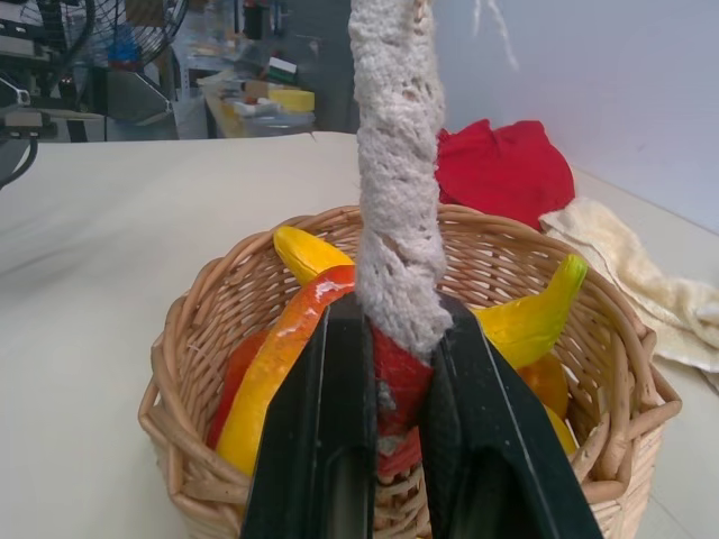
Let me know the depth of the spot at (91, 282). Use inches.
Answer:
14.2
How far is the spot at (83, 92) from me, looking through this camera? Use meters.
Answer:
0.238
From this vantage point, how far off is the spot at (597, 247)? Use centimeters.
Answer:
46.7
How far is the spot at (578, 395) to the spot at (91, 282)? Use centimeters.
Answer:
35.9
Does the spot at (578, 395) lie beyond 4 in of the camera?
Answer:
Yes
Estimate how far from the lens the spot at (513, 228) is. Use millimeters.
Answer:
259
